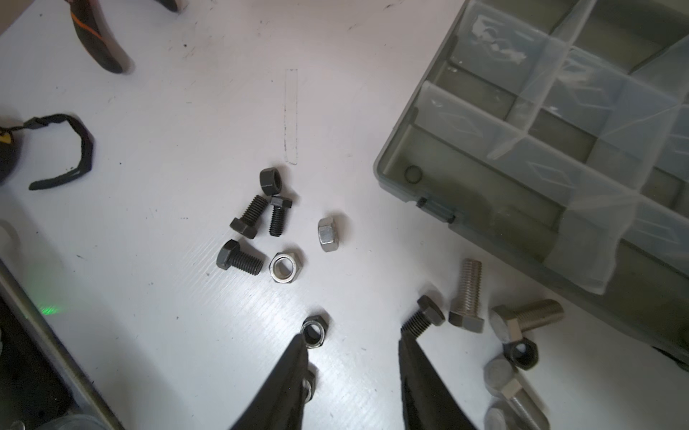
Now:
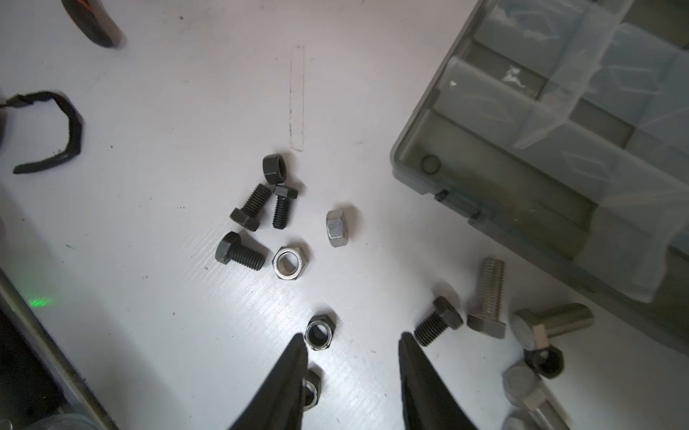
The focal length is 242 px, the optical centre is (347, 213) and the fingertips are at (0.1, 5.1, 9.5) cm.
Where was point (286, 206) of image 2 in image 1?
[282, 215]
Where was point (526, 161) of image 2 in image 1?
[500, 170]
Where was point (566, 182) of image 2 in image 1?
[536, 188]
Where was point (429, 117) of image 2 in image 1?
[411, 131]
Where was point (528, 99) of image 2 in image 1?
[492, 117]
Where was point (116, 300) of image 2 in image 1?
[123, 306]
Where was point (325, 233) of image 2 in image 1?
[317, 239]
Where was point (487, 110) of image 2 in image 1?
[461, 126]
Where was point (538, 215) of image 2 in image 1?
[511, 219]
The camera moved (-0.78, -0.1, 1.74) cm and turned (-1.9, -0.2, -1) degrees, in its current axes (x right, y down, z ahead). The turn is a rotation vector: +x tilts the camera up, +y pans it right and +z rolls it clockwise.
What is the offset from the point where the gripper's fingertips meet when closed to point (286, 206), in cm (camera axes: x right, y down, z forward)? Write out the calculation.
In image 1: (282, 215)
Lens distortion: small
With the camera's turn undone = (282, 215) rotated by (1.9, 0.2, 1) degrees = (283, 206)
Parallax in x = 283 − 286 = -3 px, too small to triangulate
Depth ≈ 19.6 cm
Right of the camera = (x − centre x) × depth ÷ focal length = (286 − 347) × 19.6 ÷ 242 = -4.9 cm
Down from the camera = (y − centre y) × depth ÷ focal length = (206 − 213) × 19.6 ÷ 242 = -0.6 cm
From the fingertips = (right, down, depth) − fingertips = (-4.9, -0.6, 19.6) − (0.1, 5.1, 9.5) = (-5.0, -5.7, 10.1) cm
Would the fingertips close on that exact spot? no
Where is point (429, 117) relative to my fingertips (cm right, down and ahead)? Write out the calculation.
In image 1: (411, 131)
Lens distortion: small
With the camera's turn undone = (411, 131) rotated by (1.9, 0.2, 1) degrees = (414, 123)
Parallax in x = 414 − 429 = -15 px
Pixels from centre = 414 − 347 = 67 px
Depth = (focal length × move right − pixels from centre × move ahead) ÷ parallax = (242 × (-0.78) − 67 × 1.74) ÷ (-15) = (-188.76 − 116.58) ÷ (-15) = -305.34 ÷ (-15) = 20.4 cm
Right of the camera ≈ 6.9 cm
Down from the camera ≈ -7.6 cm
From the fingertips = (right, down, depth) − fingertips = (6.9, -7.6, 20.4) − (0.1, 5.1, 9.5) = (6.8, -12.7, 10.9) cm
Would the fingertips close on that exact spot? no
